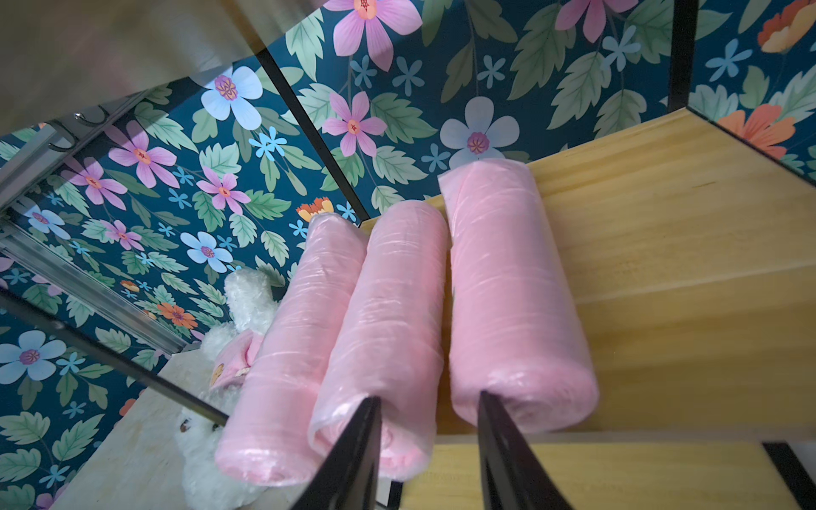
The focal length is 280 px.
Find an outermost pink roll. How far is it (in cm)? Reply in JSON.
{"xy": [519, 353], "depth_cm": 8.4}
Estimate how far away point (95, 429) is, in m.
0.594
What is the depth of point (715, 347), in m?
0.104
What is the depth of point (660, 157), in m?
0.184
